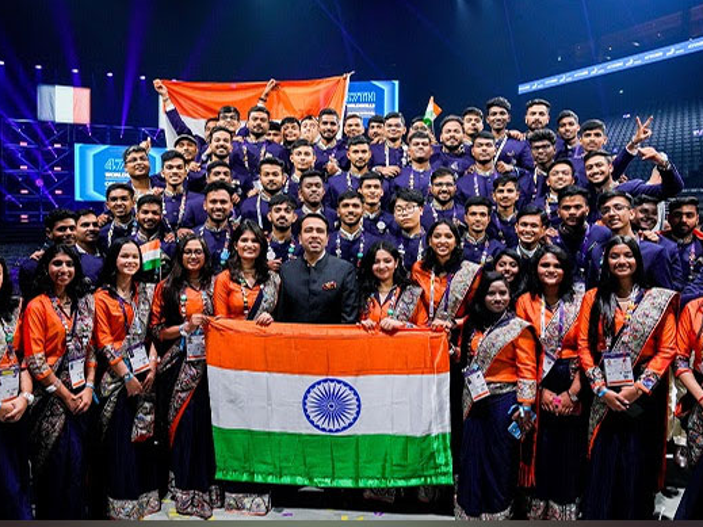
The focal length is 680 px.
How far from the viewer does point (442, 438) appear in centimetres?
331

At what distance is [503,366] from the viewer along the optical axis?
10.4ft

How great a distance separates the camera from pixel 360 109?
697cm

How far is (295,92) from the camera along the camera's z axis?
673cm

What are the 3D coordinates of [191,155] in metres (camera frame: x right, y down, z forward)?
(-1.25, -0.85, 5.30)

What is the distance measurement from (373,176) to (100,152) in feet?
9.54

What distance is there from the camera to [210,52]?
6090mm

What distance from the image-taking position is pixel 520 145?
5.13 meters

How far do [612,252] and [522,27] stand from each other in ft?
12.4

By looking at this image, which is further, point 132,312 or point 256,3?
point 256,3

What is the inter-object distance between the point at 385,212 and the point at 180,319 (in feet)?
4.78

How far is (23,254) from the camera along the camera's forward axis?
15.9 ft

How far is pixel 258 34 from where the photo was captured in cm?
605

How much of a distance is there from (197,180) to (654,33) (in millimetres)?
4412

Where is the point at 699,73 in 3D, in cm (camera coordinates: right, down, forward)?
(373, -203, 736)

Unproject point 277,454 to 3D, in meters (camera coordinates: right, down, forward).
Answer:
(-0.37, 0.94, 3.36)

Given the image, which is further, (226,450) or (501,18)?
(501,18)

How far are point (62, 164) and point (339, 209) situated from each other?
134 inches

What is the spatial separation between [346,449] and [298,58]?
14.1 feet

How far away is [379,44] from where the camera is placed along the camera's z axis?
6.37 metres
